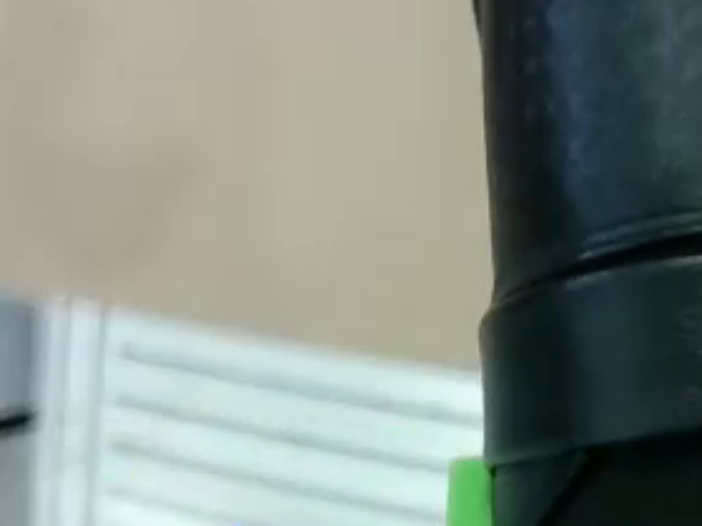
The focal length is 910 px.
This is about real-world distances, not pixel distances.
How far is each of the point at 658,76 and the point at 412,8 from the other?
11.36 inches

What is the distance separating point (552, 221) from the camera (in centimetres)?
10.7

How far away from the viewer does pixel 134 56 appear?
0.418 meters

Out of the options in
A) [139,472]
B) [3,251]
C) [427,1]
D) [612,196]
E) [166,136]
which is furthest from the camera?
[139,472]

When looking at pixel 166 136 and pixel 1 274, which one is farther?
pixel 1 274

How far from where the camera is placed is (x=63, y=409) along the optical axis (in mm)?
604

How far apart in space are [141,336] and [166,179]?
19.7cm

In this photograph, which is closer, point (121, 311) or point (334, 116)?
point (334, 116)

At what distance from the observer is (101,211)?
1.395ft

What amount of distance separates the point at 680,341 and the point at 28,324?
156.5cm

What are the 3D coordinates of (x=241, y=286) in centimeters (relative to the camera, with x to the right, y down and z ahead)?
(-4.8, 1.0, 40.2)

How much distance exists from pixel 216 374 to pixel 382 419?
0.110m

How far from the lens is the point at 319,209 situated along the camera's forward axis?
0.390 metres

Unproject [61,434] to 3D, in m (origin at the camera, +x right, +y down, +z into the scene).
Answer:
(-0.202, 0.117, 0.605)

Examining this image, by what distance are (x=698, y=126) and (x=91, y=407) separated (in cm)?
55.5

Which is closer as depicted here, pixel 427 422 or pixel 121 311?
pixel 121 311

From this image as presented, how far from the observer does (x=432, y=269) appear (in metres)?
0.375

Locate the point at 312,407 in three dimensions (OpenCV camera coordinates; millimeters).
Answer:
(-24, 86, 545)

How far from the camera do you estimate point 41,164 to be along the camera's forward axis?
1.432 feet

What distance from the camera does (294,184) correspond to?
393 millimetres

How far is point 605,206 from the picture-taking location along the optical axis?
0.102 m

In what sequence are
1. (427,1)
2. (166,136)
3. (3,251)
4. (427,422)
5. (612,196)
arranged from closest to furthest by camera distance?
1. (612,196)
2. (427,1)
3. (166,136)
4. (3,251)
5. (427,422)

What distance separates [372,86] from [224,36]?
7.5 centimetres
